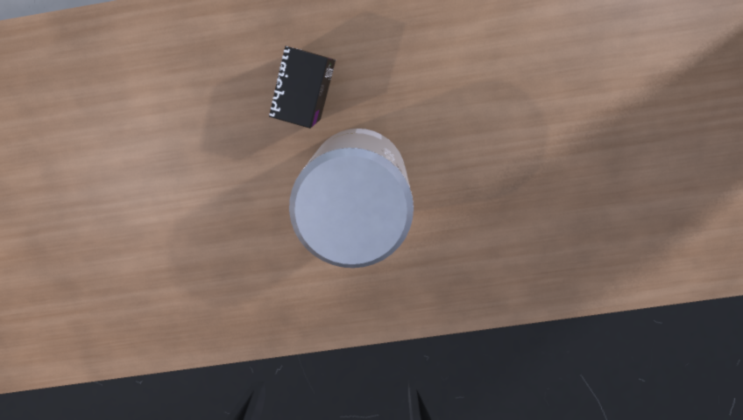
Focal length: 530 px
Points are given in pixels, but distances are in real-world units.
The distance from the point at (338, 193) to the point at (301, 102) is 0.073m.
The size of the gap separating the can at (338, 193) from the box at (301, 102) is 0.015m.
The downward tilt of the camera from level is 75°.
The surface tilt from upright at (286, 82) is 90°.
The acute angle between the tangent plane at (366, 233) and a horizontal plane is 0°.
